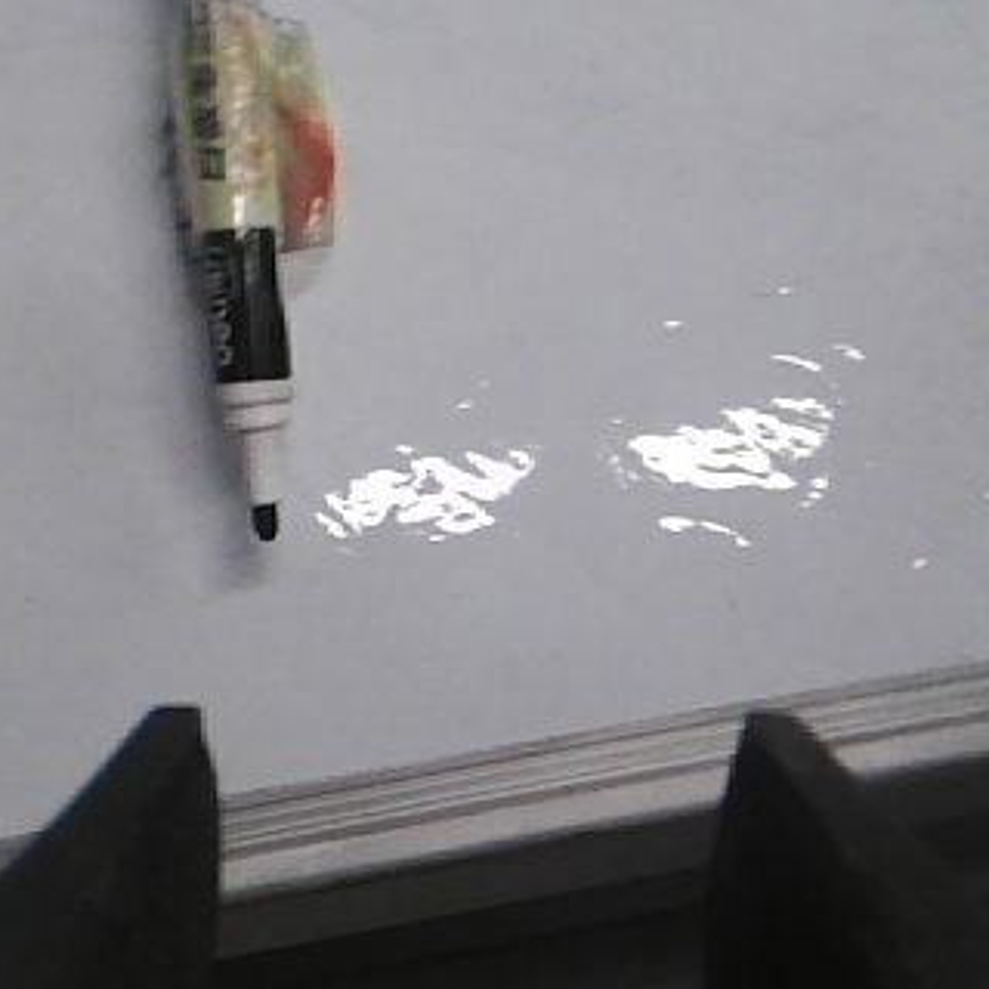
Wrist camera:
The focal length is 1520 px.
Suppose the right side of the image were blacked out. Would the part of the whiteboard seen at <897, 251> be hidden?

yes

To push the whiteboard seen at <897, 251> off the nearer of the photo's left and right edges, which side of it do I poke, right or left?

left

